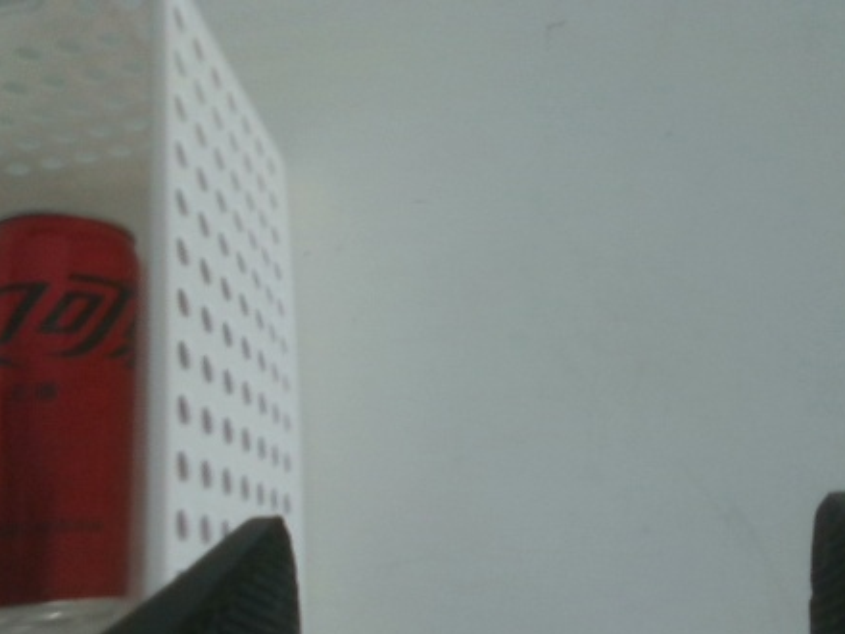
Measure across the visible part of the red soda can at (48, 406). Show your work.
Physical size ~ 13.9 cm
Endpoints: (39, 602), (58, 214)
Apparent size = sqrt((58 - 39)**2 + (602 - 214)**2) = 388 px
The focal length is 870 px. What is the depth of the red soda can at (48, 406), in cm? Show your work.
Distance from the camera = focal length * physical size / apparent size = 870 * 13.9 / 388 = 31.2 cm
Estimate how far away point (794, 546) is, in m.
0.33
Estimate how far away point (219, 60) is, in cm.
30.1
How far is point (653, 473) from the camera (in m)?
0.34
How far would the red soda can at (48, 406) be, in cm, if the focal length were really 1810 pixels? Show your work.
Distance from the camera = focal length * physical size / apparent size = 1810 * 13.9 / 388 = 64.8 cm
